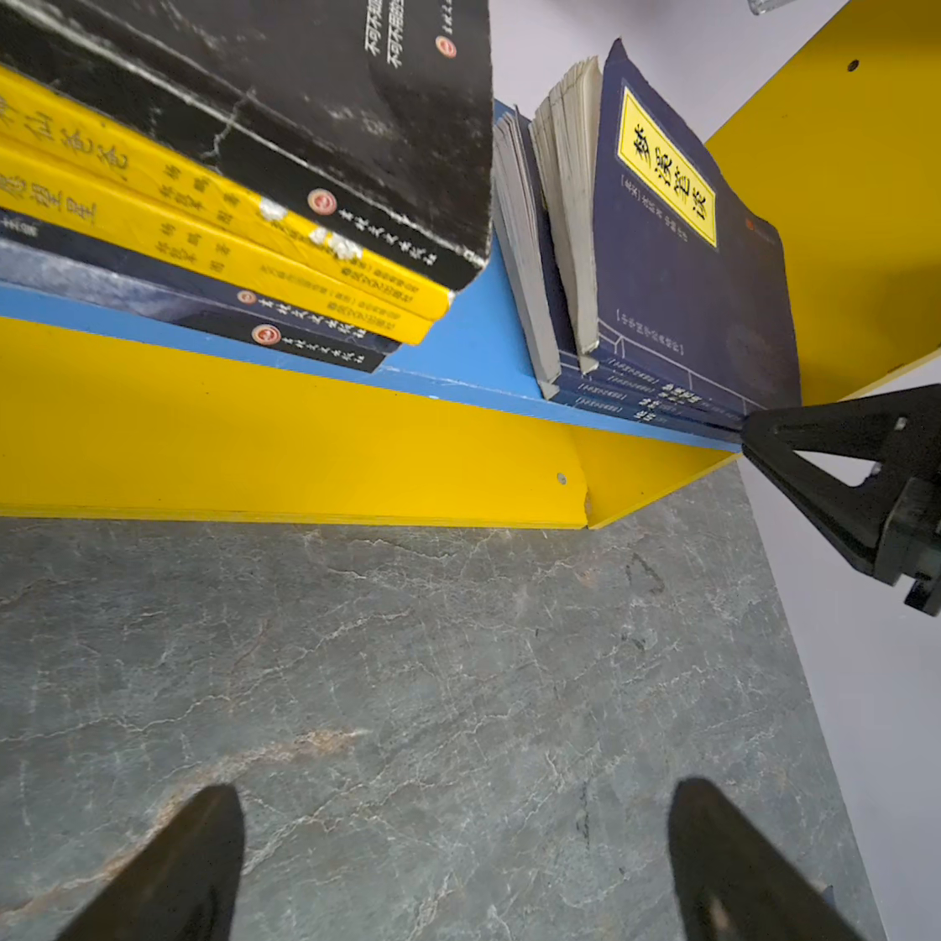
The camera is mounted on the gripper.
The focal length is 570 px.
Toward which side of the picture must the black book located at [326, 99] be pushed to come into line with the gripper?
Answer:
Right.
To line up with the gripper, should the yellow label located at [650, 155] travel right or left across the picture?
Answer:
Left.
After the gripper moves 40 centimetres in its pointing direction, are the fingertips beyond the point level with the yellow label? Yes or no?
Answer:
Yes.
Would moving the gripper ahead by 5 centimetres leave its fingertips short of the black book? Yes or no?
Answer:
Yes.
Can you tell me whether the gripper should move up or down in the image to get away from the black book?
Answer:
Down.
